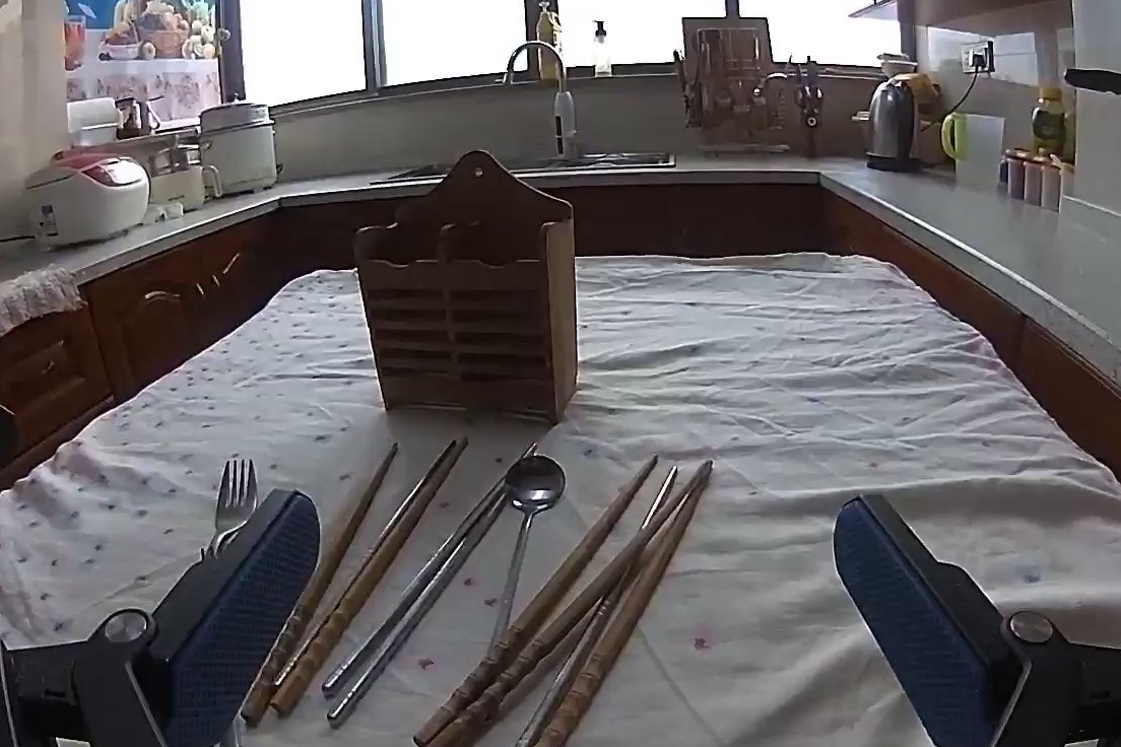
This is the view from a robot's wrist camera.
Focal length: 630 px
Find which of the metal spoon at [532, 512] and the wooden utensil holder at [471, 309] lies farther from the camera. The wooden utensil holder.
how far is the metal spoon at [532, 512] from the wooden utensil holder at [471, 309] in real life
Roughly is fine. 15 cm.
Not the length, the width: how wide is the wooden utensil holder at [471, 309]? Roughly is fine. 16 cm.
